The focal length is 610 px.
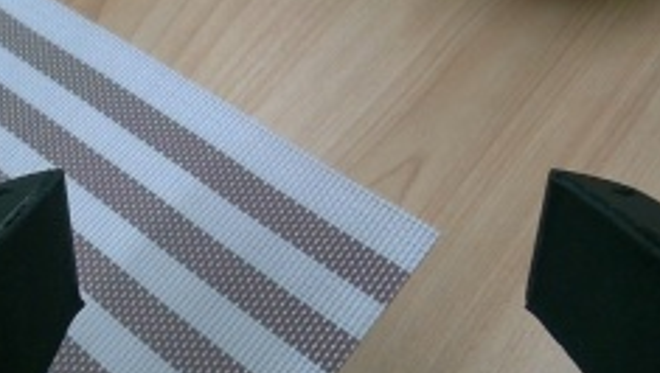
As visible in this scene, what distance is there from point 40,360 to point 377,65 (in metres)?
0.14

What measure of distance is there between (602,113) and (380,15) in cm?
7.5

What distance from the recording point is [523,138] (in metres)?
0.19

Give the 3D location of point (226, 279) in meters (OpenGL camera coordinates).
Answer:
(-0.029, -0.025, -0.164)

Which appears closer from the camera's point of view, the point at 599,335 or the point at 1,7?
the point at 599,335

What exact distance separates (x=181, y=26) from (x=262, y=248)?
90mm

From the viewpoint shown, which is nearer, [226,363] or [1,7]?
[226,363]

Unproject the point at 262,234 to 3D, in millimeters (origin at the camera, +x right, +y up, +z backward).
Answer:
(-19, -14, -171)

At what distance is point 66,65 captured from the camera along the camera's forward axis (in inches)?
7.99

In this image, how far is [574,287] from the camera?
0.10 m

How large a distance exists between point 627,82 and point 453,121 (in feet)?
0.18

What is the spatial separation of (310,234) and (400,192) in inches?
1.13

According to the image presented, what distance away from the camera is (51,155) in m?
0.18

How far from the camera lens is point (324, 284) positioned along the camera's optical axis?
163 mm

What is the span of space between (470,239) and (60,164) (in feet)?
0.41

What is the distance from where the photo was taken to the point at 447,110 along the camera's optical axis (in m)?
0.19

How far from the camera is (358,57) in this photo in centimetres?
20.2

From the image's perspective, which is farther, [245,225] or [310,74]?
[310,74]

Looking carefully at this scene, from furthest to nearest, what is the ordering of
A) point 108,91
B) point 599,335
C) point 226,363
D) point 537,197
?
1. point 108,91
2. point 537,197
3. point 226,363
4. point 599,335

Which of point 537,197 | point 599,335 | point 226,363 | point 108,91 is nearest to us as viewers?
point 599,335

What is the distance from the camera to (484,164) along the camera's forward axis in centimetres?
18.2

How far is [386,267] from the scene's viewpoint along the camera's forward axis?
165mm

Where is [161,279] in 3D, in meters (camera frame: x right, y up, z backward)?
(-0.047, -0.026, -0.164)
